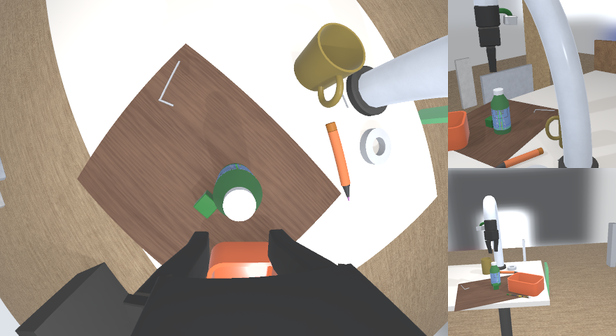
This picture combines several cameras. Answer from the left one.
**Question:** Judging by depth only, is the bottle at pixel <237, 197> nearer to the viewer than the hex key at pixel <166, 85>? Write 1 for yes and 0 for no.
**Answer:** 1

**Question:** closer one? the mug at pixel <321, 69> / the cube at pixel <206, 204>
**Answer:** The mug

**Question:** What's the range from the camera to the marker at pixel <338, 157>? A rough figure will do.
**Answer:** ~0.30 m

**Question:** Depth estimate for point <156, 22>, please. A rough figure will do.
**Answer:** ~0.29 m

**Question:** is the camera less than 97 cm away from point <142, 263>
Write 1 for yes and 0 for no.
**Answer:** 0

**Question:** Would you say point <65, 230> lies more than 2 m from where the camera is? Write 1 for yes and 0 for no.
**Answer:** 0

